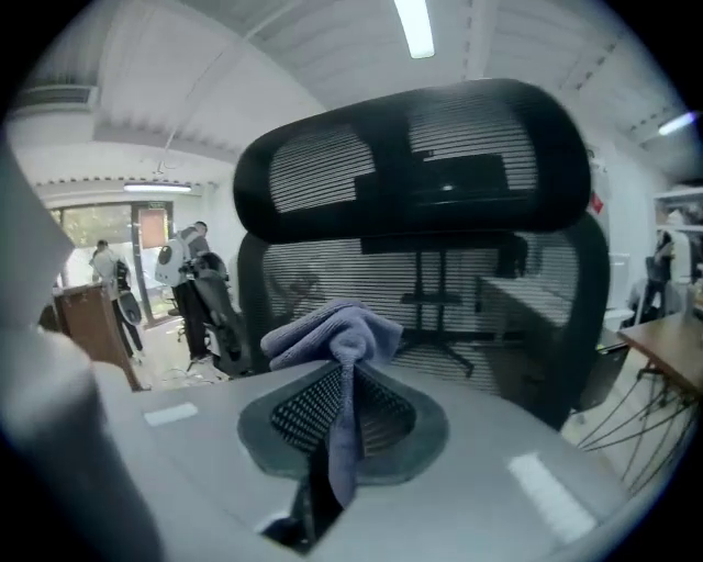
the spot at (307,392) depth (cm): 7.0
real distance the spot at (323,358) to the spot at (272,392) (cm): 4.2
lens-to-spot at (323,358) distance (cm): 10.0
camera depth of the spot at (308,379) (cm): 7.7
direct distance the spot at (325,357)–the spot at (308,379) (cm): 2.4
